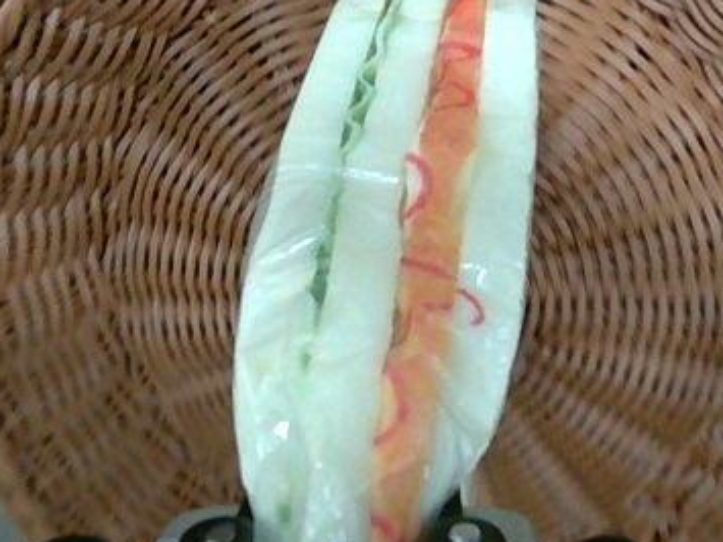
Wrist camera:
(1) how about the surface at [318, 7], is it farther than 6.9 inches from the camera
True or false?
Solution: True
(2) At which pixel can you see a sandwich, and how far away, in inches?
Solution: [392, 310], 5.9 inches
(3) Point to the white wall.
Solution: This photo doesn't show any white wall.
